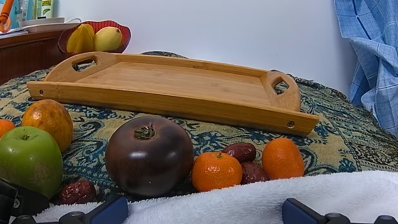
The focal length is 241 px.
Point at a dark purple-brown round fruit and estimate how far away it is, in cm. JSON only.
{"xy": [149, 156], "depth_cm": 15.2}
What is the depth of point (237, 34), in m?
0.749
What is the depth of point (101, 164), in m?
0.191
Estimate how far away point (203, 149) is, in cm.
22.3
